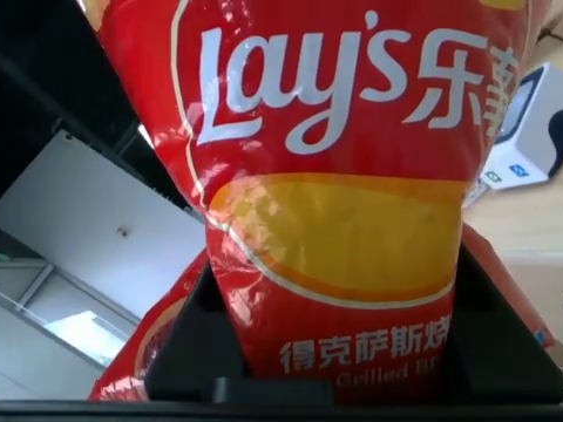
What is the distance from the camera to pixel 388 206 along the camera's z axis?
0.062m

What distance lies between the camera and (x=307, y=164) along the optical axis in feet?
0.200

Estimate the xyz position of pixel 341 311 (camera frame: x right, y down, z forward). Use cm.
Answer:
(1.1, 1.7, 6.6)

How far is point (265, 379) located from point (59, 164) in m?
3.686

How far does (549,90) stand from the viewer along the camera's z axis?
37.4cm

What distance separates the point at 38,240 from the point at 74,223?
0.283 meters

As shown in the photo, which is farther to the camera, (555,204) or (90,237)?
(90,237)

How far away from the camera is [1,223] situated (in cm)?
308.9

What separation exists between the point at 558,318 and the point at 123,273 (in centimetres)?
319.2

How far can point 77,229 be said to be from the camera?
3.183 m

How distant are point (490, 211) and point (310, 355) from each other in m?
0.449

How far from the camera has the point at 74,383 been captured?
2495mm

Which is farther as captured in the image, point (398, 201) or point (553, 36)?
point (553, 36)

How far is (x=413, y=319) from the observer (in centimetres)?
6.8

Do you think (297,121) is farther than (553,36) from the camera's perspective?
No

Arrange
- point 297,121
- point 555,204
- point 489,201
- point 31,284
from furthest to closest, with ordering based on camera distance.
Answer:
point 31,284 → point 489,201 → point 555,204 → point 297,121

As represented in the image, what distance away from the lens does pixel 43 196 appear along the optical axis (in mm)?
3184

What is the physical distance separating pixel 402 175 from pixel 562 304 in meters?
0.427

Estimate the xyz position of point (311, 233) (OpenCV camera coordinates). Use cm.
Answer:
(0.5, 0.4, 6.3)

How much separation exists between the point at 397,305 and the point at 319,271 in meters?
0.015

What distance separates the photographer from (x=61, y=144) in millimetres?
3293

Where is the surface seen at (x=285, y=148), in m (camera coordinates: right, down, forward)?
(0.001, -0.010, 0.061)

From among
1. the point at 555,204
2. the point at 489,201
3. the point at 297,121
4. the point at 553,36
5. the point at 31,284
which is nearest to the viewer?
the point at 297,121
